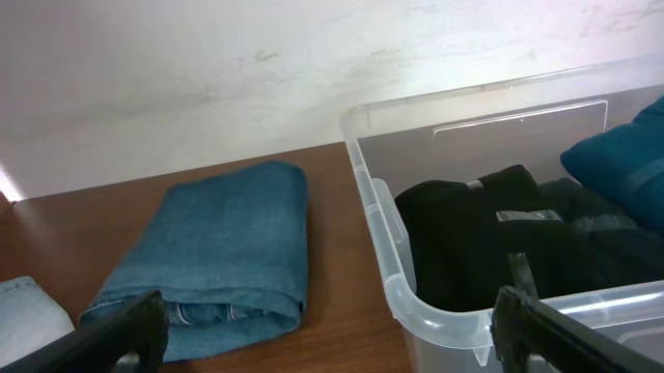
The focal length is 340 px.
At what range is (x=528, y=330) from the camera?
0.078 meters

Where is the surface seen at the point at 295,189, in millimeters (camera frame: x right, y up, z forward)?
(-46, -2, 413)

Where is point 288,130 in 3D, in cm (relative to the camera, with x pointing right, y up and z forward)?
(-8.0, 10.5, 61.4)

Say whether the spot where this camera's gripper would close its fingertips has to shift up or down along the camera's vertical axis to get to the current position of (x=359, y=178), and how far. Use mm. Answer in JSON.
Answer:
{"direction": "up", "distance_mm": 40}

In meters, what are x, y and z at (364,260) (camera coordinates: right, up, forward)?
(0.033, -0.076, 0.352)

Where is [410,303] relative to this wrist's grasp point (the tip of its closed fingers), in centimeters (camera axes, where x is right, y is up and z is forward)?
(3.3, -1.4, 4.4)

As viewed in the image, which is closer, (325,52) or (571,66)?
(325,52)

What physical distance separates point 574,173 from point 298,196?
11.85 inches

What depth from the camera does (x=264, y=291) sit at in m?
0.280

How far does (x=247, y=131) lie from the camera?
23.94 inches

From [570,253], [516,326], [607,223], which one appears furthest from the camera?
[607,223]

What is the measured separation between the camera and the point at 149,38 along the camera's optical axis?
52.5 cm

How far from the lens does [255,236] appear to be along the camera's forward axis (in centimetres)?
33.7

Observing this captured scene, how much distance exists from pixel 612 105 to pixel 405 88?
0.302 metres

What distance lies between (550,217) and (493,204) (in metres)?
0.041

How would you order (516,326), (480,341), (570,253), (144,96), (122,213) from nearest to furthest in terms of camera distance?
(516,326)
(480,341)
(570,253)
(122,213)
(144,96)

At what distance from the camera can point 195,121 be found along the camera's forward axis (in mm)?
593

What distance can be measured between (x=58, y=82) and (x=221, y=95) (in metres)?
0.262

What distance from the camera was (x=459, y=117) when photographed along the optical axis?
360 mm

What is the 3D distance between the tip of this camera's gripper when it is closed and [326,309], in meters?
0.223

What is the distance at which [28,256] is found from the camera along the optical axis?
0.466 metres

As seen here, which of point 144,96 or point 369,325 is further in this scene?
point 144,96

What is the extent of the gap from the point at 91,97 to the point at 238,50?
0.864 ft

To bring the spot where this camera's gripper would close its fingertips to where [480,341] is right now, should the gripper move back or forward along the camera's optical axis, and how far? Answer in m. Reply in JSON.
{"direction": "forward", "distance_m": 0.032}

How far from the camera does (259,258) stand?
0.308 m

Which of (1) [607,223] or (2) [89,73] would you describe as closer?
(1) [607,223]

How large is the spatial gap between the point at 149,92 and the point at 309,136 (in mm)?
280
